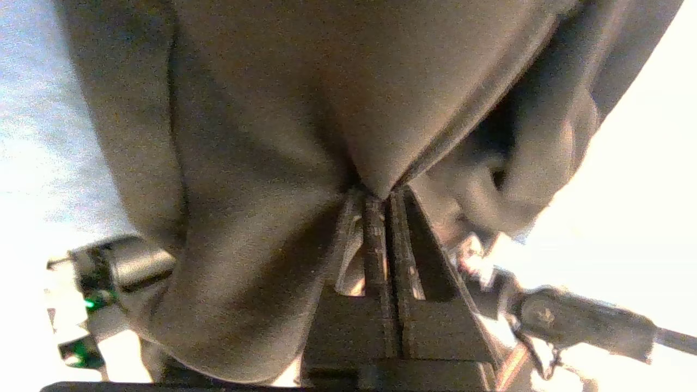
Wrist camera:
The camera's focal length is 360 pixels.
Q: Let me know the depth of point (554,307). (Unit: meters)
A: Point (554,307) is at a depth of 0.446 m.
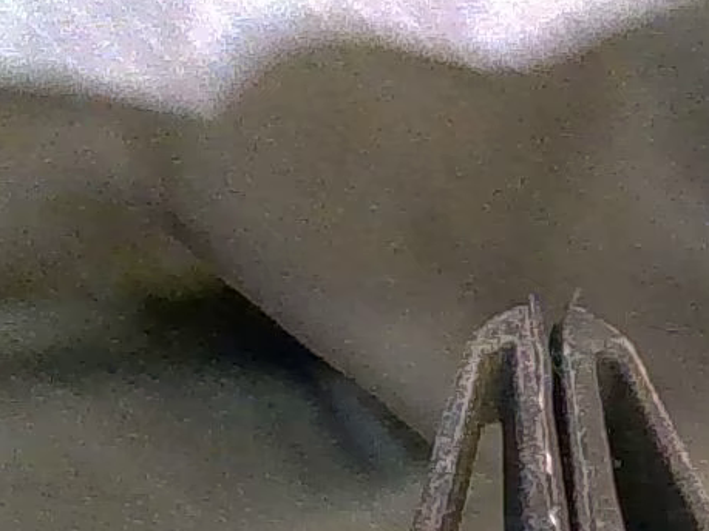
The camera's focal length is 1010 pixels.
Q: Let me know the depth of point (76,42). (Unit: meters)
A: Point (76,42) is at a depth of 0.187 m.
